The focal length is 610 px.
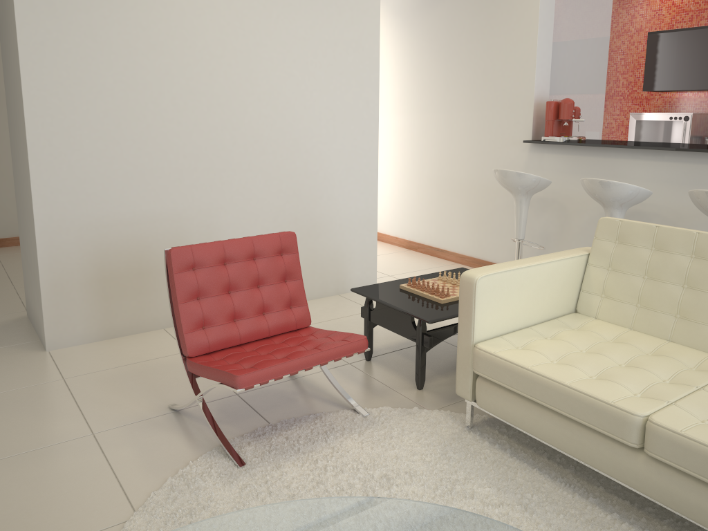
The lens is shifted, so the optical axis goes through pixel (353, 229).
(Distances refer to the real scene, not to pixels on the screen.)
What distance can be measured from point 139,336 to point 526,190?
9.65 ft

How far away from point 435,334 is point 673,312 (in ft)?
3.68

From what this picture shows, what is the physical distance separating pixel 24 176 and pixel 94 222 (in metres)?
0.49

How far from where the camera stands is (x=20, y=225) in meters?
4.12

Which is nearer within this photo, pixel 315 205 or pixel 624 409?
pixel 624 409

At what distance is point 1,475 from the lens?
2.43 metres

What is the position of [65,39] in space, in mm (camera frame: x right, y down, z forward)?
(-1644, -1084, 3486)

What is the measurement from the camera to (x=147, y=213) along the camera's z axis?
391 cm

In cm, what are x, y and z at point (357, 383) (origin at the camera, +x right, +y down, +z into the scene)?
(2, 83, 328)

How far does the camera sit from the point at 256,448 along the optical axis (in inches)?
104

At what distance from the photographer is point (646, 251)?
2.84 m

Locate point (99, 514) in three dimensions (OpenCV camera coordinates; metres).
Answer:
(-0.92, 1.03, 2.20)

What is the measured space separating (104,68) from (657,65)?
598cm

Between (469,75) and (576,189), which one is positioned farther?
(469,75)

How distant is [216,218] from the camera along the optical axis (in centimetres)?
418

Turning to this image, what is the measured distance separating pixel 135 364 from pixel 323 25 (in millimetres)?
2637

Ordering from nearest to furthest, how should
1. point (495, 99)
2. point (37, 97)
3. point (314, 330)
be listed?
point (314, 330) → point (37, 97) → point (495, 99)

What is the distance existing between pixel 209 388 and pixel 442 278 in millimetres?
1620

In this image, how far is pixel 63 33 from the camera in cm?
348

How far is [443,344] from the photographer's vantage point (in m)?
3.84

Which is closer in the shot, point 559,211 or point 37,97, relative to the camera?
point 37,97

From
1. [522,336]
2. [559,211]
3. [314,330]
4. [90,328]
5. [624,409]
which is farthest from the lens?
[559,211]

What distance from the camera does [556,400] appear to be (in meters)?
2.31
